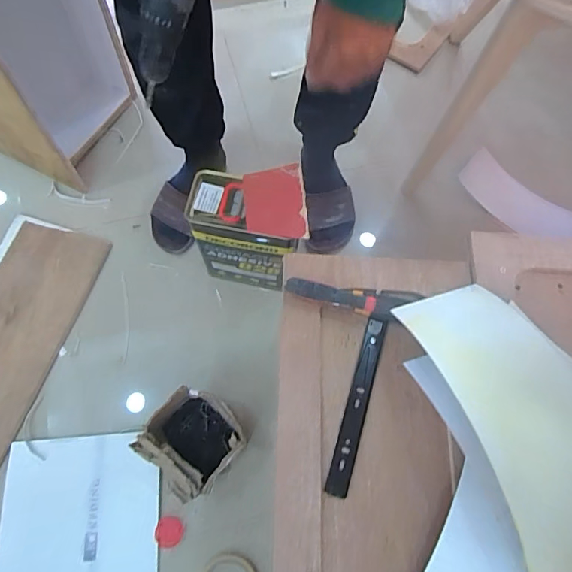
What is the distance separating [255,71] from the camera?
40.12 inches

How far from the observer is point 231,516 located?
709 mm

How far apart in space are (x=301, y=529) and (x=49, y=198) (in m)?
0.78

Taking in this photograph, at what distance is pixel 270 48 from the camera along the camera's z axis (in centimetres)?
104.4

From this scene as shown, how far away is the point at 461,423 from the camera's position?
0.43 metres

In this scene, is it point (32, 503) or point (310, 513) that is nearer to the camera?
point (310, 513)

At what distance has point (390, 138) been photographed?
114.1 centimetres

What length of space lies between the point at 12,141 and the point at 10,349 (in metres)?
0.39

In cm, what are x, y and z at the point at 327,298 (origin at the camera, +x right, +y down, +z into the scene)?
(4.9, 1.4, 51.3)

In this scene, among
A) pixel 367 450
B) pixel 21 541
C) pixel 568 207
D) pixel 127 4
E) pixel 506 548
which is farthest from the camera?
pixel 568 207

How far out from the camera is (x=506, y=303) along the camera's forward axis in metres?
0.53

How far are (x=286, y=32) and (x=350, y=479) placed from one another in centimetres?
103.1

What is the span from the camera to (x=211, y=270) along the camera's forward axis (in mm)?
807

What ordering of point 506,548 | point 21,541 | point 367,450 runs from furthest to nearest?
1. point 21,541
2. point 367,450
3. point 506,548

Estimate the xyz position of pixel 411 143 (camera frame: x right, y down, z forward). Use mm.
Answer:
(329, -372, 1126)

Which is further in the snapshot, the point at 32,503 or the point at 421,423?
the point at 32,503

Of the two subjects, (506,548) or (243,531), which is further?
(243,531)

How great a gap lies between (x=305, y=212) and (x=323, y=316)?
151 mm

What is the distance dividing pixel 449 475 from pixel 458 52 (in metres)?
0.97

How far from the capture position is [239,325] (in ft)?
2.76

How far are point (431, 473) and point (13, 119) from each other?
0.81m

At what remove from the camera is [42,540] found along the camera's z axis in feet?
2.21

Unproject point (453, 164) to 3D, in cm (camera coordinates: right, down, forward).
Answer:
(34.9, -25.4, 89.5)
